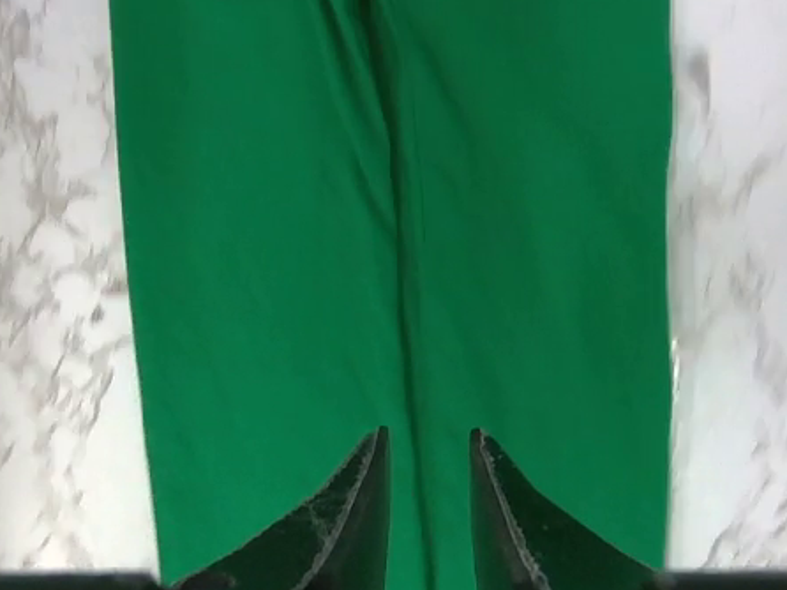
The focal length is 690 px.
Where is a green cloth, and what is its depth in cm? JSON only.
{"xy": [394, 138], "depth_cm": 25.4}
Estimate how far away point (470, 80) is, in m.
0.24
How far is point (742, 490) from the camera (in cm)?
26.2
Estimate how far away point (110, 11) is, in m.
0.27
